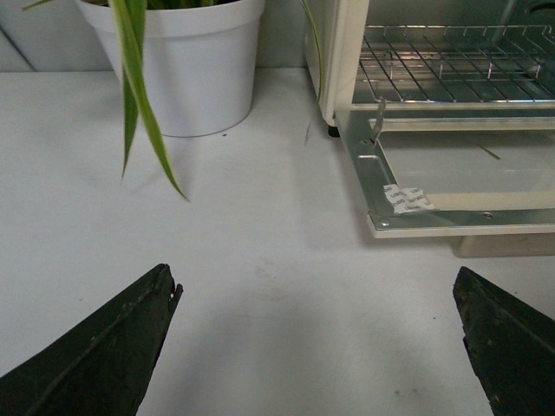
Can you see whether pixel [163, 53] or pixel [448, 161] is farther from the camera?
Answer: Pixel [448, 161].
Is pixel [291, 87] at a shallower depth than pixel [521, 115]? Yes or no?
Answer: No.
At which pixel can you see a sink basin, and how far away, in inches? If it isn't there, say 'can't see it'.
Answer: can't see it
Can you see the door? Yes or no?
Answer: Yes.
